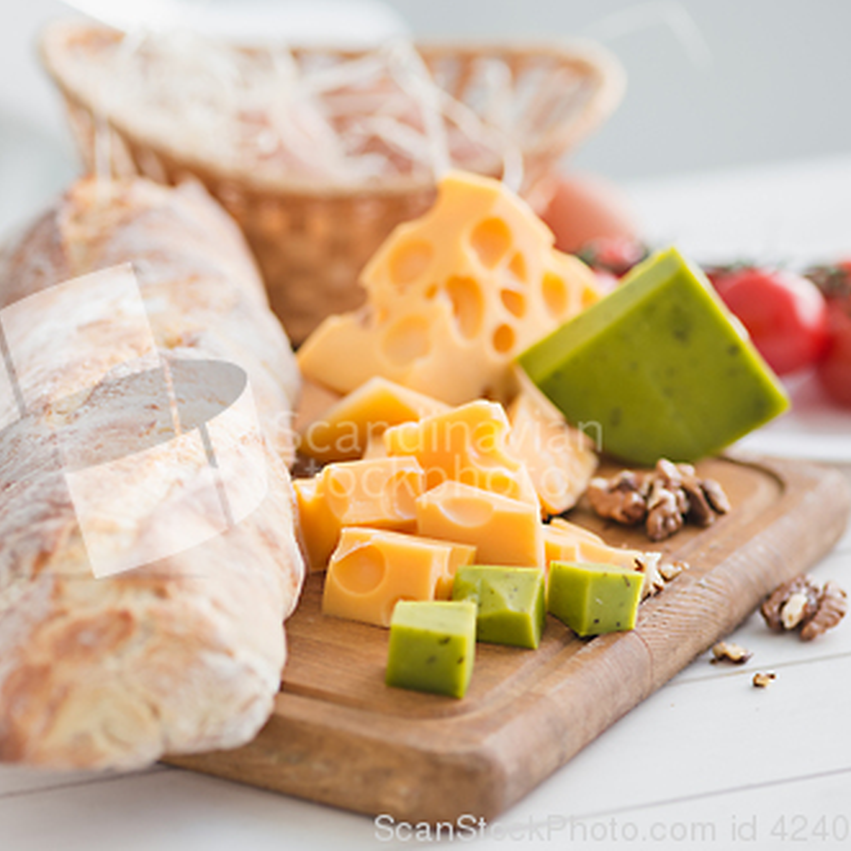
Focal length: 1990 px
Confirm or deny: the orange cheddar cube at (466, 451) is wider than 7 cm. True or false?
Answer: False
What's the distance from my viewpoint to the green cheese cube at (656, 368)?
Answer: 72.0 cm
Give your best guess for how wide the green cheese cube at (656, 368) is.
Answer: 7.8 cm
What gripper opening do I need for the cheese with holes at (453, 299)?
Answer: 10.4 cm
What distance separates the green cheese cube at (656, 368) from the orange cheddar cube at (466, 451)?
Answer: 11.2 cm
